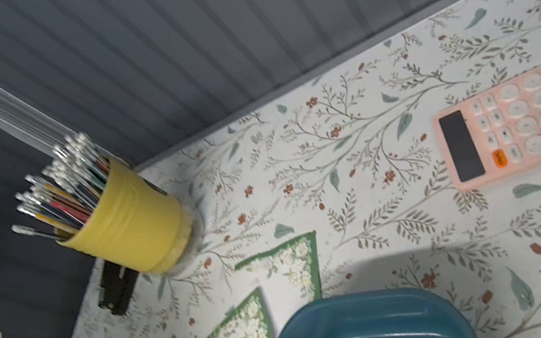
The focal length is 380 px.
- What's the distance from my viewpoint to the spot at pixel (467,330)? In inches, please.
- From the lens, the spot at pixel (467,330) is about 9.3 inches away.
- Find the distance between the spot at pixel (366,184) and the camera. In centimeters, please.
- Measured from the camera, the spot at pixel (366,184) is 40.8 centimeters away.
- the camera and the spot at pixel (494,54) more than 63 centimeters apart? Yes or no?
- no
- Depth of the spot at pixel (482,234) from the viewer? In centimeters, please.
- Along the camera's viewing axis, the spot at pixel (482,234) is 30.4 centimeters out.
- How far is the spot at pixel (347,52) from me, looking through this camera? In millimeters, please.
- Looking through the camera, the spot at pixel (347,52) is about 544 millimeters away.
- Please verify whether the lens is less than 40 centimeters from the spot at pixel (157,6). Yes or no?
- no
